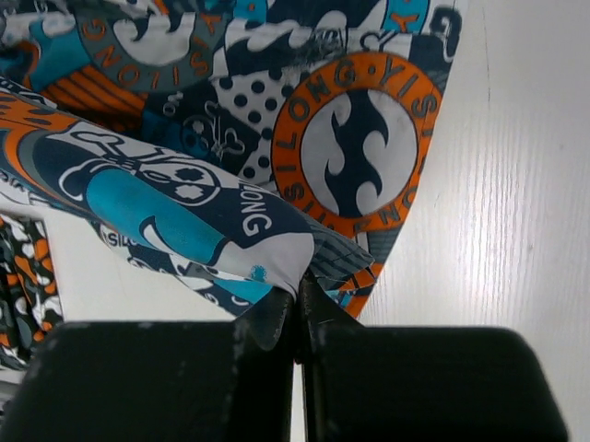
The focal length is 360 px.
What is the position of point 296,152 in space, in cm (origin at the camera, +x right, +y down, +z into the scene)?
(-0.2, -6.5, 31.3)

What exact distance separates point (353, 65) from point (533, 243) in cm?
21.8

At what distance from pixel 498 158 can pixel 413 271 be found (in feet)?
0.41

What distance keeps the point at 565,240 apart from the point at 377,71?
214mm

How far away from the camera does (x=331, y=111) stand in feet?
0.98

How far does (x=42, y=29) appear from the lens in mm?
304

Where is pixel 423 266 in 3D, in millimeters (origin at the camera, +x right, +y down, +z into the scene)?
(119, 39, 336)

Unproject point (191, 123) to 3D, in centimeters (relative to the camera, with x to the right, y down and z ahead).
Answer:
(-9.7, -9.2, 31.6)

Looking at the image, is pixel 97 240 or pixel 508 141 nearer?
pixel 508 141

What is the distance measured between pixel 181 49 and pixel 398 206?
0.771 ft

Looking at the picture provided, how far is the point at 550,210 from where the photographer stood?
0.29 meters

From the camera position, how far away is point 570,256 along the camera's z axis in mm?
298

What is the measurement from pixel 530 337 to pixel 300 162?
0.27 metres

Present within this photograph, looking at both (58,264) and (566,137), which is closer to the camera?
(566,137)

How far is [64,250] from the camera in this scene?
0.49m

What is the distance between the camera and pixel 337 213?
32.1 centimetres

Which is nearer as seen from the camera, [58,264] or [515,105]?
[515,105]

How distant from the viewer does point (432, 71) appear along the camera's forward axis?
0.28 m

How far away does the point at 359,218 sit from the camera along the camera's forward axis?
1.057 feet

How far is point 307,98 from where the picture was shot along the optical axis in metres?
0.30

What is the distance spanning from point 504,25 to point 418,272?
0.22 meters
